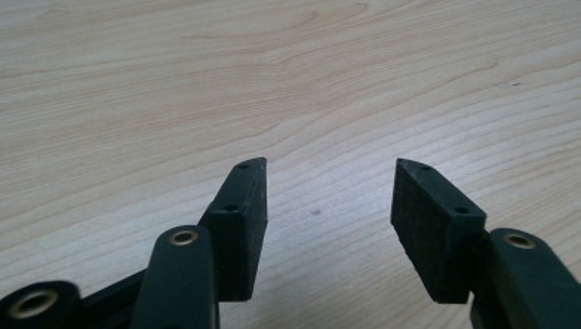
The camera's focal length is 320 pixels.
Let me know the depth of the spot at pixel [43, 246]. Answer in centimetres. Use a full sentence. The spot at pixel [43, 246] appears at a camera distance of 13.6 centimeters.
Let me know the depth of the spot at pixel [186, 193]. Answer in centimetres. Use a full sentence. The spot at pixel [186, 193] appears at a camera distance of 15.1 centimeters.
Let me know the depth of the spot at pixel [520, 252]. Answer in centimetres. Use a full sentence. The spot at pixel [520, 252] appears at a camera distance of 6.1 centimeters.
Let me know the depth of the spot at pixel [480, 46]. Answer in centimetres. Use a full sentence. The spot at pixel [480, 46] appears at a camera distance of 22.2 centimeters.
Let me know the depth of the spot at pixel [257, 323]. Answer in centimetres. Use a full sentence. The spot at pixel [257, 323] appears at a camera distance of 12.1 centimeters.
